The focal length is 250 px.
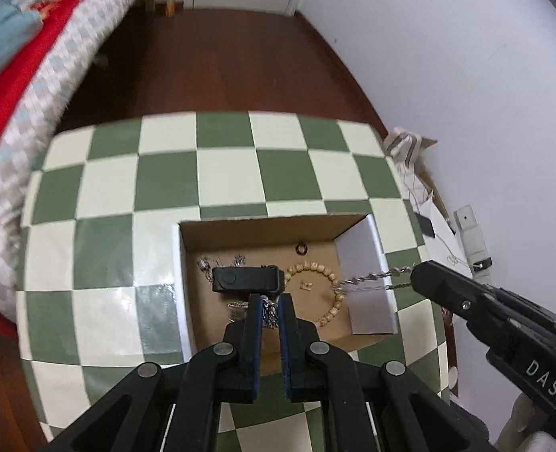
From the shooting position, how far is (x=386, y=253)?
0.998 ft

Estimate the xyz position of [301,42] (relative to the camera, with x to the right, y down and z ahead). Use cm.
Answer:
(17.6, -127.5, 134.7)

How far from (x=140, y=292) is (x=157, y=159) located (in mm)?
154

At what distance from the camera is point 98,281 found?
7.56 inches

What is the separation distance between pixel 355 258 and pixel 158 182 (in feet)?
0.758

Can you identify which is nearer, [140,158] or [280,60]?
[140,158]

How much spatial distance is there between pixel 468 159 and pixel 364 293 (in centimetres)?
79.0

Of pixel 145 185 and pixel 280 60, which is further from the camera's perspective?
pixel 280 60

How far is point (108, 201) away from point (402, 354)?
0.403 m

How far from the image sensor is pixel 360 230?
0.771 feet

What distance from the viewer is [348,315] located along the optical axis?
256mm

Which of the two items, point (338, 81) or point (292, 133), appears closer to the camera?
point (292, 133)

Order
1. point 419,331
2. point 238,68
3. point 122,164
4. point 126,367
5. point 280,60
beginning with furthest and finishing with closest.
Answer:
point 280,60 > point 238,68 > point 419,331 > point 122,164 > point 126,367

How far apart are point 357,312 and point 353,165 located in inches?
8.27

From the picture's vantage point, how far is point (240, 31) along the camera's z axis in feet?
3.982

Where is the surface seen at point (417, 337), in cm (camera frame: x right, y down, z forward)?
(19.5, 15.0, 27.3)

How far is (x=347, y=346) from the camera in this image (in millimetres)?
189

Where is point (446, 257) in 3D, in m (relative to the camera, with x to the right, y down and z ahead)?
(0.530, 0.091, 0.635)

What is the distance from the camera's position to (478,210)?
2.098 feet

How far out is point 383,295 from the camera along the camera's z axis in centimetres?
20.5

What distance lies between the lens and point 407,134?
656 mm

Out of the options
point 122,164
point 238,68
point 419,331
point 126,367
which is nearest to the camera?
point 126,367

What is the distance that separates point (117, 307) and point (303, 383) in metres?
0.213
